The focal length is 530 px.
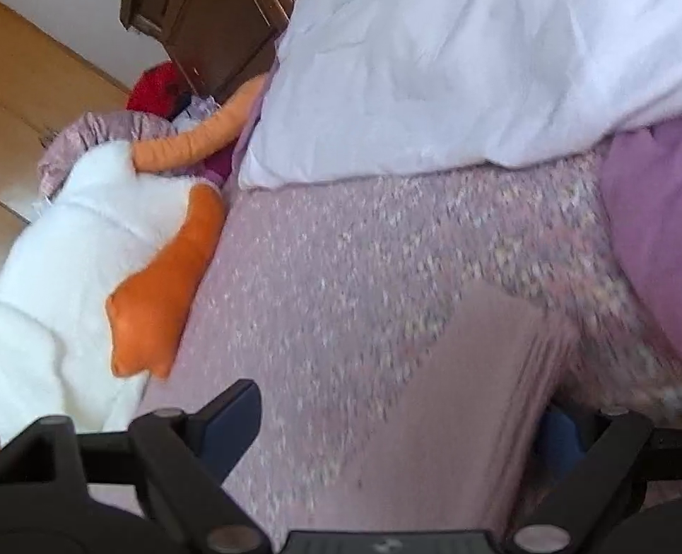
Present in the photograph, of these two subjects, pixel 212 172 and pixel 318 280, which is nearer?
pixel 318 280

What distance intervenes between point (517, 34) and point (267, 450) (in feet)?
0.78

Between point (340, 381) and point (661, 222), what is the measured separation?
0.519ft

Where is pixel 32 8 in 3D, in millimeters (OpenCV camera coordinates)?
(-1526, -1265, 1969)

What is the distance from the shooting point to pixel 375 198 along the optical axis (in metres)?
0.31

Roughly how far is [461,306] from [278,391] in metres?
0.13

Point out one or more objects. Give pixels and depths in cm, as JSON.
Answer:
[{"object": "white pillow", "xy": [559, 3], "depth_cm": 18.3}]

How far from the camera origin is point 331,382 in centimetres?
24.8

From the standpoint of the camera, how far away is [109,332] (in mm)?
668

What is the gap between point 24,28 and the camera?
2.13m

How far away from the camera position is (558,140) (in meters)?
0.18

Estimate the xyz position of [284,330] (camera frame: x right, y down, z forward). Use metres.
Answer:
(-0.035, 0.033, 0.325)

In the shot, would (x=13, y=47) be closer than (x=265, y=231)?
No

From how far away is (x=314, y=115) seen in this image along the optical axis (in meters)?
0.41

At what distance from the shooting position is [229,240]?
57.6 cm

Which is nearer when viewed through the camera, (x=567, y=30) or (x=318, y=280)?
(x=567, y=30)

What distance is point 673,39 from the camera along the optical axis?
0.14 metres

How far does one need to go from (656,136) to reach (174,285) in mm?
505
